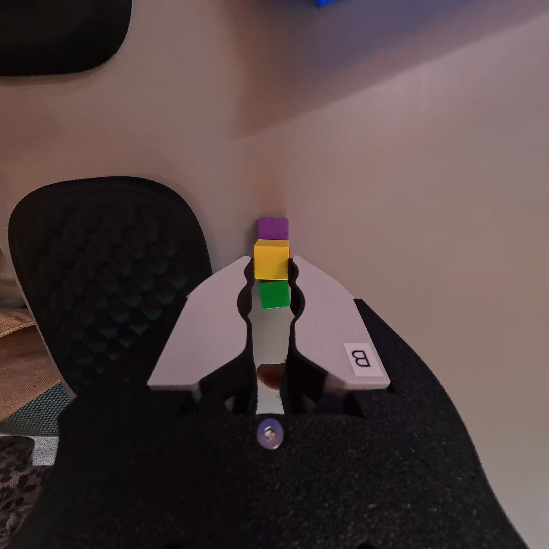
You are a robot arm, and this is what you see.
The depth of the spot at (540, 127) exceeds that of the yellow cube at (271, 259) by 20 mm.
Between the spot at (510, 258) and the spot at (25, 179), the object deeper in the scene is the spot at (510, 258).
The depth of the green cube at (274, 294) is 161 mm.
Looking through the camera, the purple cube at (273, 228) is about 149 mm away.
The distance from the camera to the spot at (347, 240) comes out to 171 mm.
